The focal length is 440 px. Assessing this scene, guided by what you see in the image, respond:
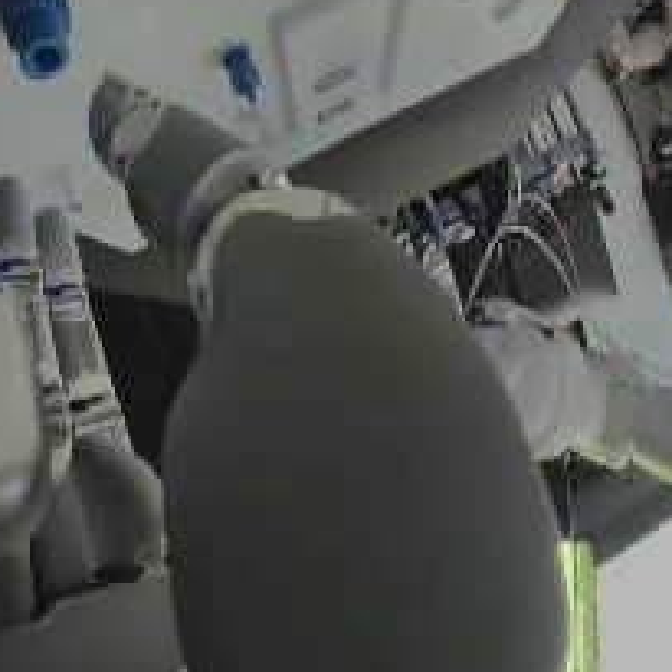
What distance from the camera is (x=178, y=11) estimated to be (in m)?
0.149

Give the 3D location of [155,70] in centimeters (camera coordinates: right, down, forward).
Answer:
(-7.5, -9.7, 17.3)

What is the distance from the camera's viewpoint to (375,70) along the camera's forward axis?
0.863 feet

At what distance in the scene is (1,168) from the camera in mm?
164

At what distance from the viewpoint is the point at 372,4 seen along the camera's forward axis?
0.199m

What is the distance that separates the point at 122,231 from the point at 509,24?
1.022ft

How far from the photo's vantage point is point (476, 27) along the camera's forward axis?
26.8 centimetres

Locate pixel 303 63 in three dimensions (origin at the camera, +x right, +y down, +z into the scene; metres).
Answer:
(-0.011, -0.112, 0.215)

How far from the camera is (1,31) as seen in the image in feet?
0.345

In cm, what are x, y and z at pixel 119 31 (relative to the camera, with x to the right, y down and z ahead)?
(-7.7, -9.6, 14.1)

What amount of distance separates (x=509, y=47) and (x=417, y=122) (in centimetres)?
10.6

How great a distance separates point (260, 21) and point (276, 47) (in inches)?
0.79

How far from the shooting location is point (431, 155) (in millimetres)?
527

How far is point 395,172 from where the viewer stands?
1.712 feet

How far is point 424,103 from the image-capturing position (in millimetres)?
371

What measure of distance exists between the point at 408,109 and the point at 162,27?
25.9cm

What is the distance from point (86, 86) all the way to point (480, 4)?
0.738ft

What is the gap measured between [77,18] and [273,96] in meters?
0.135
